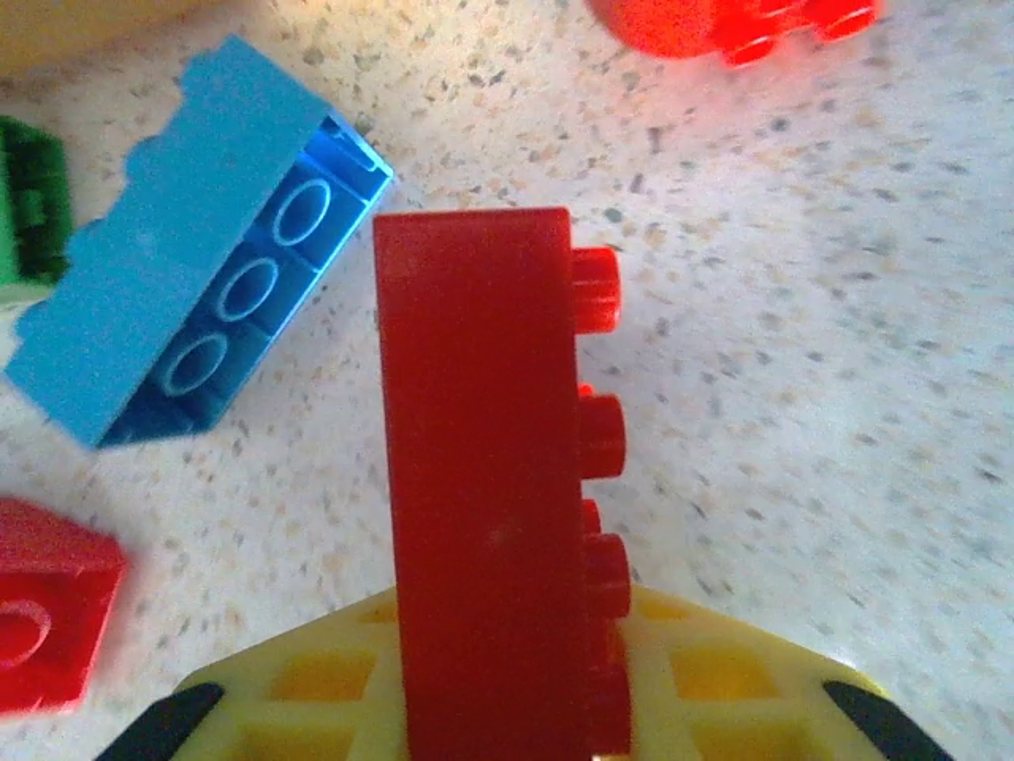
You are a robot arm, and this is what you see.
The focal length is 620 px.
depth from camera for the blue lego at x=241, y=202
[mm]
89 mm.

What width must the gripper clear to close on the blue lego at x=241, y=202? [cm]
3 cm.

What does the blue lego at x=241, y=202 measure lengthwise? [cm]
6 cm.

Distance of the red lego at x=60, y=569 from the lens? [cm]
11 cm.

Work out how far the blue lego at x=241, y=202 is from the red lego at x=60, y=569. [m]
0.08 m.

